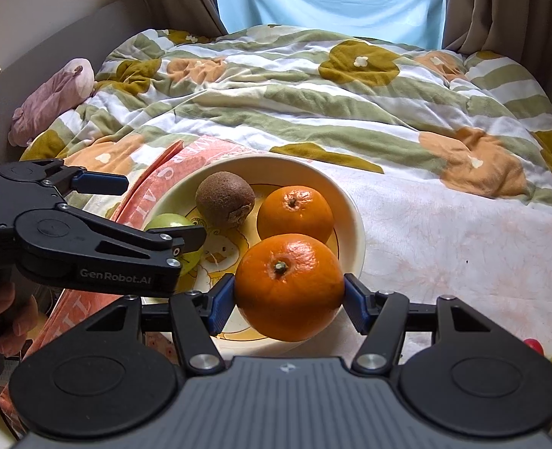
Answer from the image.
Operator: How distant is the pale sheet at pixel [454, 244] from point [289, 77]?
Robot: 73.8cm
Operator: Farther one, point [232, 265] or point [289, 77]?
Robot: Point [289, 77]
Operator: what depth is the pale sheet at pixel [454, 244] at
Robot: 23.7cm
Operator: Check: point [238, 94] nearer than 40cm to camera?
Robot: No
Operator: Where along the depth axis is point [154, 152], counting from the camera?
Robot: 70.8cm
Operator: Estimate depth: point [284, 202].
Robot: 22.4cm
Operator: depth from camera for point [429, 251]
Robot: 23.6cm
